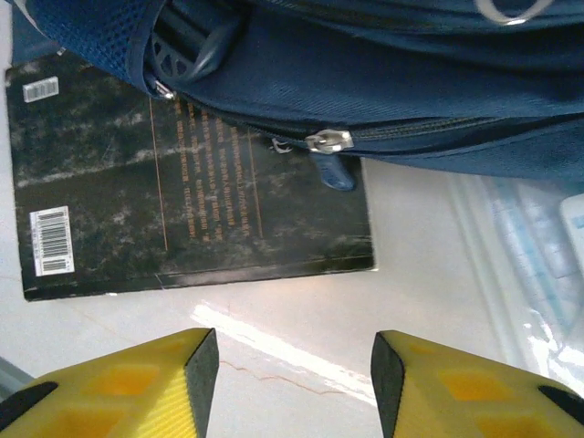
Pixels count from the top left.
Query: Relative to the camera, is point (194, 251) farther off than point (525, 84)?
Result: Yes.
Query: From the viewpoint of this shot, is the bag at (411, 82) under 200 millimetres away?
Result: Yes.
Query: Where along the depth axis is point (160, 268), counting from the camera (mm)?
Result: Approx. 188 millimetres.
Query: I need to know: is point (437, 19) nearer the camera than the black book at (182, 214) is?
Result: Yes.
